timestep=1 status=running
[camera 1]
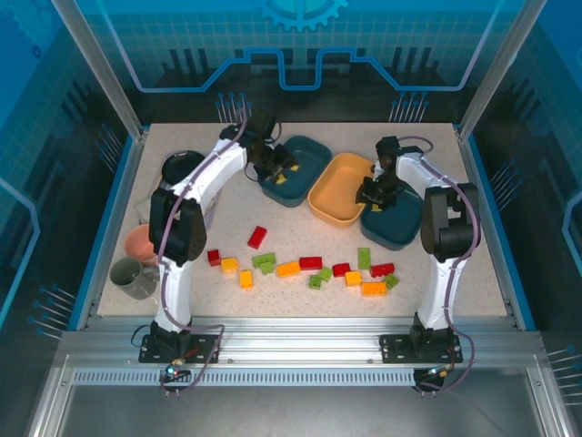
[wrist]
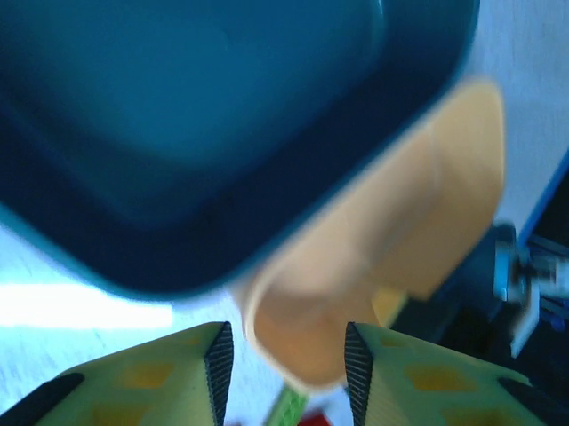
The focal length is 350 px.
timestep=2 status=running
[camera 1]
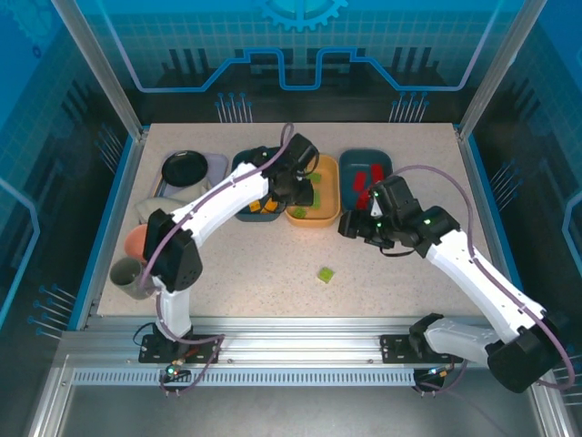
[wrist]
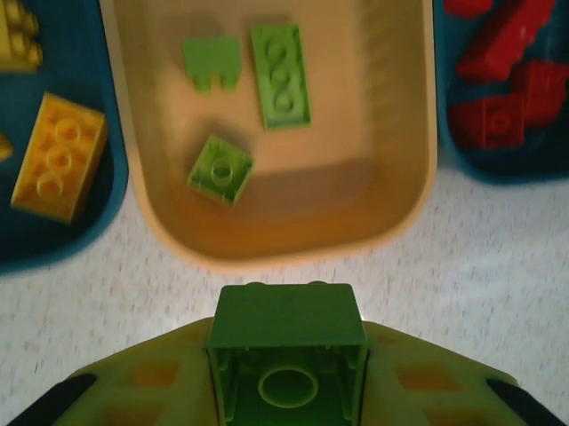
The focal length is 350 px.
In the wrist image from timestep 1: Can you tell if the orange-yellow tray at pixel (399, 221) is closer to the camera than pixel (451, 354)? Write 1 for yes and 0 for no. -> 0
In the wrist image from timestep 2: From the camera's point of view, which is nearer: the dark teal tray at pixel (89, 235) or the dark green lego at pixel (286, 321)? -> the dark green lego
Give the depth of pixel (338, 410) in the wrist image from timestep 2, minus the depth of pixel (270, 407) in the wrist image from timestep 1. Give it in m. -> -0.275 meters
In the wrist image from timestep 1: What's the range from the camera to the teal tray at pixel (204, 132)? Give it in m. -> 0.202 meters
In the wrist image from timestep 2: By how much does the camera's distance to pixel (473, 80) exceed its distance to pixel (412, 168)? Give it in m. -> 0.046 meters
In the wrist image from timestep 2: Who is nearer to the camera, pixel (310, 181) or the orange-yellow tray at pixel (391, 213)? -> the orange-yellow tray at pixel (391, 213)
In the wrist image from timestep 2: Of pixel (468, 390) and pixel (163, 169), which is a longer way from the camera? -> pixel (163, 169)
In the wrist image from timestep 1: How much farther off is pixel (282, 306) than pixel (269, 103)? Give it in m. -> 0.079 meters
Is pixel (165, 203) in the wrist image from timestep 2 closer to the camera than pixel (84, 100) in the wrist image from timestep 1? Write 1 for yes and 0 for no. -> 0
